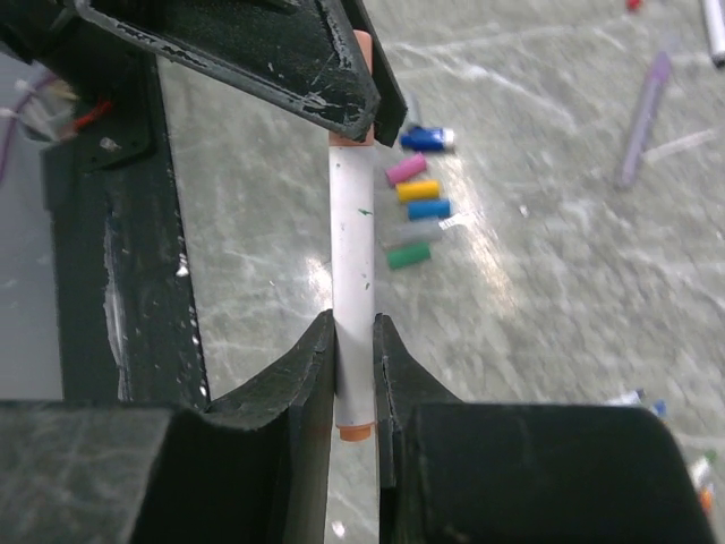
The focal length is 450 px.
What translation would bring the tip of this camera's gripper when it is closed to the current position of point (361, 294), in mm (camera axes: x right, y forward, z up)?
(3, -16, 11)

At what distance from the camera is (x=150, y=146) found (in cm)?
38.5

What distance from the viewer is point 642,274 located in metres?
0.28

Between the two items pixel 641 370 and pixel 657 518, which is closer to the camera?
pixel 657 518

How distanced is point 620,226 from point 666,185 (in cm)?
4.2

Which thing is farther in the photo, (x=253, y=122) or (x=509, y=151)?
(x=253, y=122)

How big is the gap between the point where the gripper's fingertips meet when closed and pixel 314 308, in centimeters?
17.8

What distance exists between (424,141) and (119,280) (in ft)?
0.88

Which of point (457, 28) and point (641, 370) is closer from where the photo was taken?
point (641, 370)

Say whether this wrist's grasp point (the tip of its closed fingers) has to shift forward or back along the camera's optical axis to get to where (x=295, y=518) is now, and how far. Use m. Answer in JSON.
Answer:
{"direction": "back", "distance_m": 0.077}

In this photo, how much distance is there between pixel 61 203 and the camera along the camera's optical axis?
0.39 m

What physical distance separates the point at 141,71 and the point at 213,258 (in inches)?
8.02

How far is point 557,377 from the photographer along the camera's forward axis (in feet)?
0.91

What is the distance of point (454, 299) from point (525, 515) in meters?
0.28

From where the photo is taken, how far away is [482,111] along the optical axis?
33.6 cm

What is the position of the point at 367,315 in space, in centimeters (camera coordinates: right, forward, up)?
(-0.1, 13.4, -1.4)

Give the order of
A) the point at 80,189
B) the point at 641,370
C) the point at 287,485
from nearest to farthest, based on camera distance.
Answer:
the point at 287,485 < the point at 641,370 < the point at 80,189

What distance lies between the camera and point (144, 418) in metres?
0.03

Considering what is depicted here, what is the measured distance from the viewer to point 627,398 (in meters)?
0.26

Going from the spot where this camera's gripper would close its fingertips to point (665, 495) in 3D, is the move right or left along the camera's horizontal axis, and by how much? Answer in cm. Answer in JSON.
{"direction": "right", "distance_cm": 2.5}

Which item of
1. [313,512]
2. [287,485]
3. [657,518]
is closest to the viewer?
[657,518]

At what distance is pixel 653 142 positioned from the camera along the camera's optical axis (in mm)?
304

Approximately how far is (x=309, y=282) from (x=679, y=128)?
0.28 meters

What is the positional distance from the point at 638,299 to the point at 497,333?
0.09 metres

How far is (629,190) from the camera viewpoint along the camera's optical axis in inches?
11.77

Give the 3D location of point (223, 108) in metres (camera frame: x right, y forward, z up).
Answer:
(-0.129, 0.388, 0.141)

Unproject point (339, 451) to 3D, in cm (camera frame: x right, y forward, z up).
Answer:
(-2.1, 29.5, -12.1)
